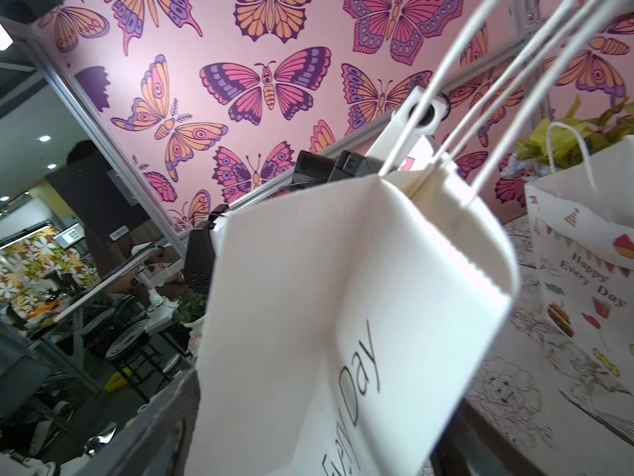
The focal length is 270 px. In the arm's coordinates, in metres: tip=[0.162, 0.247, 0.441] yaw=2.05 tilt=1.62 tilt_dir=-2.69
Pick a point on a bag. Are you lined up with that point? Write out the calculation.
Bag: at (604, 220)
Going straight down, the gripper lands: below the picture
Error right in the picture ≈ 0.276 m
Error up in the picture ≈ 0.207 m
Picture right, in the arm's axes = (cos(yaw), sin(yaw)) = (cos(2.05), sin(2.05)) = (-0.461, 0.887)
Picture up, in the arm's axes = (-sin(yaw), cos(yaw)) = (-0.887, -0.461)
Move = error right · picture right + error up · picture up = 0.276 · (-0.461, 0.887) + 0.207 · (-0.887, -0.461) = (-0.311, 0.149) m
Goal = tip + move = (0.162, 0.247) + (-0.311, 0.149) = (-0.149, 0.396) m
Length of the move = √((-0.311)² + 0.149²) = 0.345 m
Lined up (within 0.02 m)? 0.345 ≥ 0.02, so no
